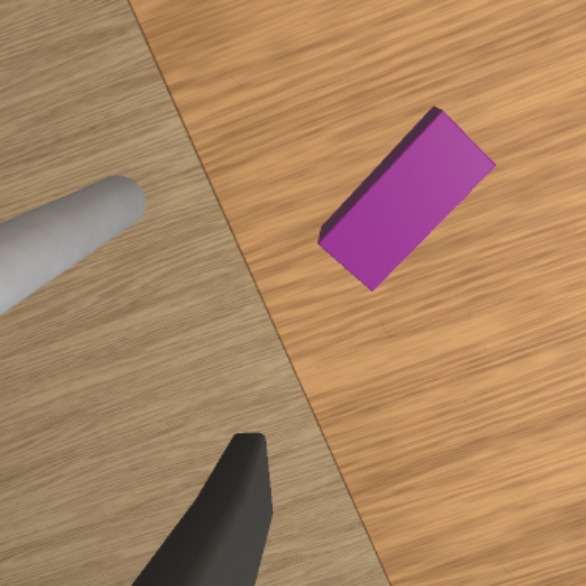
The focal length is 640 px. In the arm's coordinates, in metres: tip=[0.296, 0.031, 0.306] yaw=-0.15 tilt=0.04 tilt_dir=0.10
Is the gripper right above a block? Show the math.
Block: at (404, 198)
Where the gripper would land: (385, 201)
Offset right in the image ≈ 0.010 m
Offset up in the image ≈ 0.001 m
Image right, in the arm's axes = (cos(yaw), sin(yaw)) = (cos(-0.15), sin(-0.15)) = (0.989, -0.149)
Image up, in the arm's axes = (-sin(yaw), cos(yaw)) = (0.149, 0.989)
Move = offset right × image right + offset up × image up = 0.010 × (0.989, -0.149) + 0.001 × (0.149, 0.989) = (0.010, -0.001) m
Goal = tip + move = (0.296, 0.031) + (0.010, -0.001) = (0.306, 0.030) m
Length of the move = √(0.010² + (-0.001)²) = 0.010 m
Lined up (within 0.02 m)? 0.010 < 0.02, so yes
